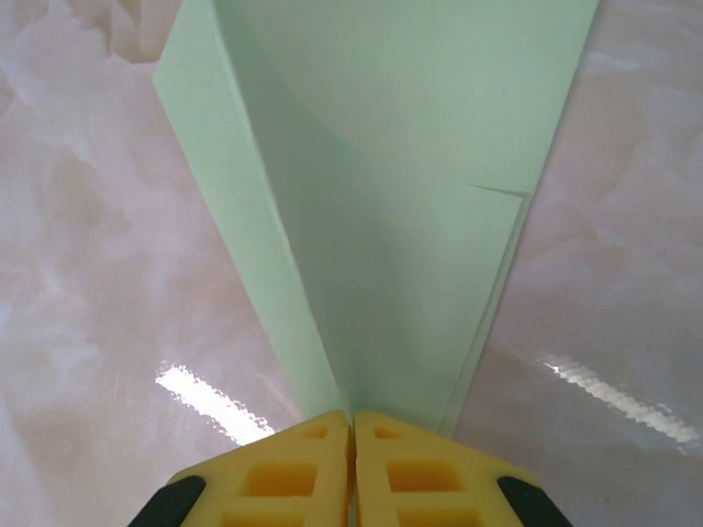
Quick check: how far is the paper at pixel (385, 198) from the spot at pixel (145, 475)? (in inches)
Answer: Approx. 3.6 in.
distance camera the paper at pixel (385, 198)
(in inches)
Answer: Approx. 3.8 in.
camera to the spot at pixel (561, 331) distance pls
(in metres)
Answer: Approx. 0.087 m.
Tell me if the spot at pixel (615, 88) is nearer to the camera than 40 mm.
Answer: Nope.
